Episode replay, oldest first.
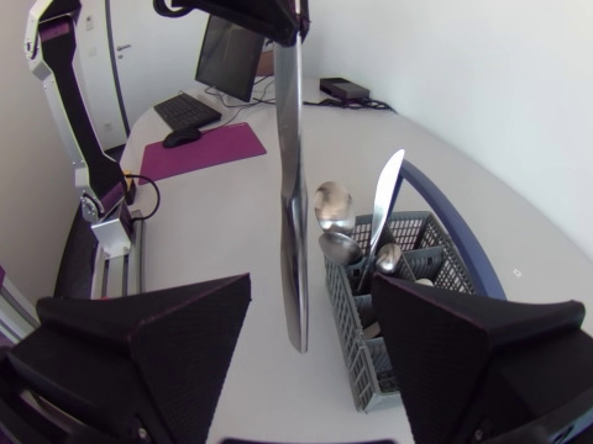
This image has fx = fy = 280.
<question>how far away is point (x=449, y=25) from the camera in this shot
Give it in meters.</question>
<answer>0.606 metres.</answer>
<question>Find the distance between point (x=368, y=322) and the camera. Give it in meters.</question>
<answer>0.309 metres.</answer>
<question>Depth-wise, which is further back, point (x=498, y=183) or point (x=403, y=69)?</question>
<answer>Point (x=403, y=69).</answer>
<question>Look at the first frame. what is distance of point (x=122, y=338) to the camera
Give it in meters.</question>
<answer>0.041 metres.</answer>
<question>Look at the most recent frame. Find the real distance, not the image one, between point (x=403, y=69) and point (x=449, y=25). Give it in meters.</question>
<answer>0.278 metres.</answer>
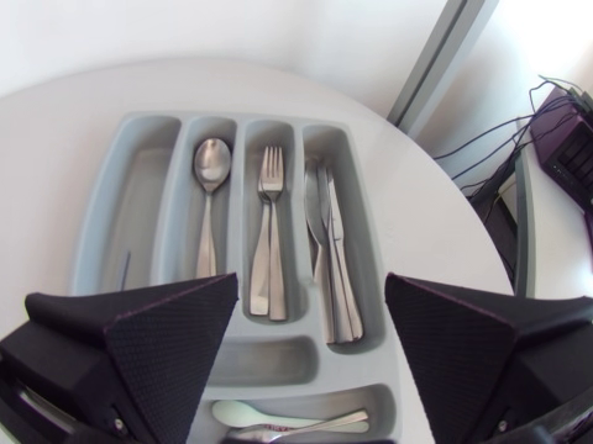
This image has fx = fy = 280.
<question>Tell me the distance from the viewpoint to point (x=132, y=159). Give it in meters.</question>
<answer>0.304 metres.</answer>
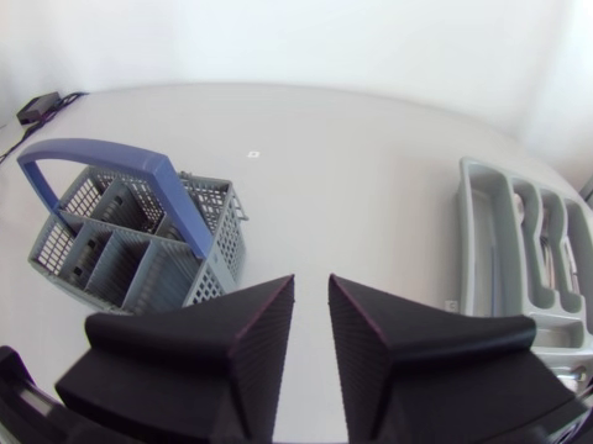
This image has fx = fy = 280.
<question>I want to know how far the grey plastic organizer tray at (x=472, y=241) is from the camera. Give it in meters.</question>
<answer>0.291 metres.</answer>
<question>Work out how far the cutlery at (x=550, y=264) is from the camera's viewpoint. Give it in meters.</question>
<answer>0.304 metres.</answer>
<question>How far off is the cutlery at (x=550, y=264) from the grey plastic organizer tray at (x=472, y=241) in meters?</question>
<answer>0.192 metres.</answer>
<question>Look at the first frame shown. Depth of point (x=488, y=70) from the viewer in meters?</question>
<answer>0.558 metres.</answer>
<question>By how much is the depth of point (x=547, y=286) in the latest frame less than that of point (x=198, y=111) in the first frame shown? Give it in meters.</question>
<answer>0.681 metres.</answer>
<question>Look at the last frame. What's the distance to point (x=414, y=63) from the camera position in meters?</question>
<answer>0.518 metres.</answer>
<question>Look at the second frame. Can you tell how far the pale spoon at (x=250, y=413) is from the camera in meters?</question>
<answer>0.193 metres.</answer>
